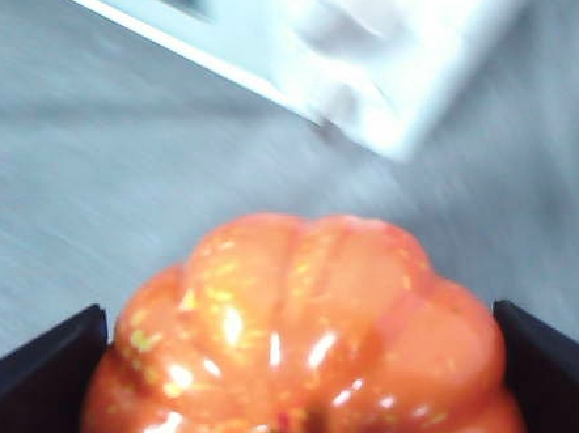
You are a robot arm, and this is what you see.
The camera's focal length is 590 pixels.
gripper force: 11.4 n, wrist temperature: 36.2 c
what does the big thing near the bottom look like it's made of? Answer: it looks like shiny, hard plastic or something with a glossy coating.
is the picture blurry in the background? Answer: yes, it's pretty blurry
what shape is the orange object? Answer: rounded and lumpy, with ribbed segments
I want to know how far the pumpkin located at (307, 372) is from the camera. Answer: 8.5 cm.
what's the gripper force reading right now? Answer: the gripper force is 11.4 n.
